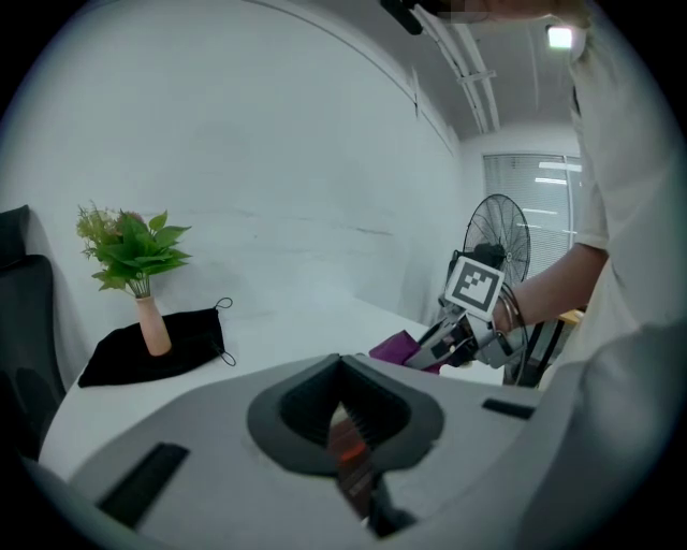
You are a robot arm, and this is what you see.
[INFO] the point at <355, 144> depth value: 58.4 cm
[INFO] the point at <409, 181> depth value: 87.9 cm
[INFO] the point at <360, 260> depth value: 72.6 cm
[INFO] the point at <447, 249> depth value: 154.0 cm
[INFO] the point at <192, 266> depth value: 33.9 cm
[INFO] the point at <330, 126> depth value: 49.3 cm
